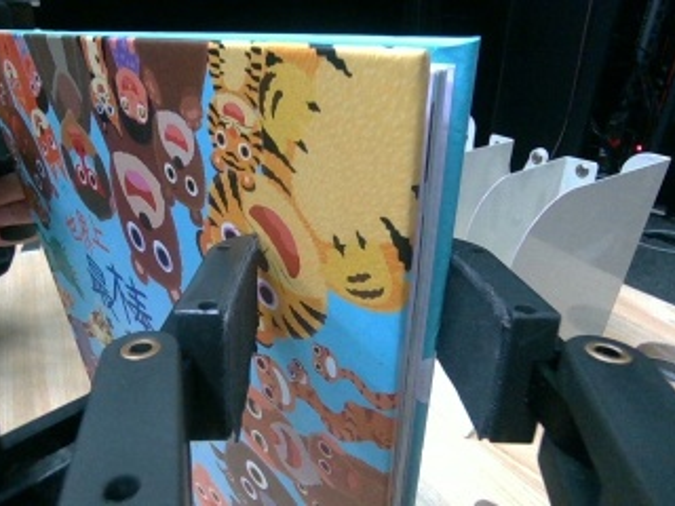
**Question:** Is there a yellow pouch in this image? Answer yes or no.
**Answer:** No

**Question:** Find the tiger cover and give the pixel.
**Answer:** (x=306, y=211)

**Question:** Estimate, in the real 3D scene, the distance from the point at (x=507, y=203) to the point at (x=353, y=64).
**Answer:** Around 28.7 cm

